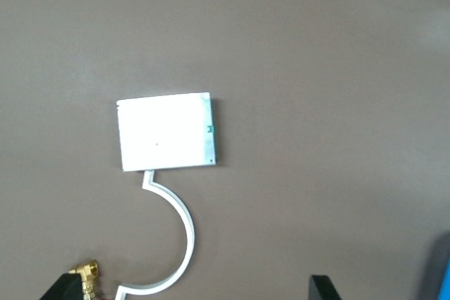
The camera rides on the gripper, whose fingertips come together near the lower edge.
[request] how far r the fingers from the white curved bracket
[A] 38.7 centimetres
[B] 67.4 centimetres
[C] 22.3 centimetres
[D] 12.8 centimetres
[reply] A
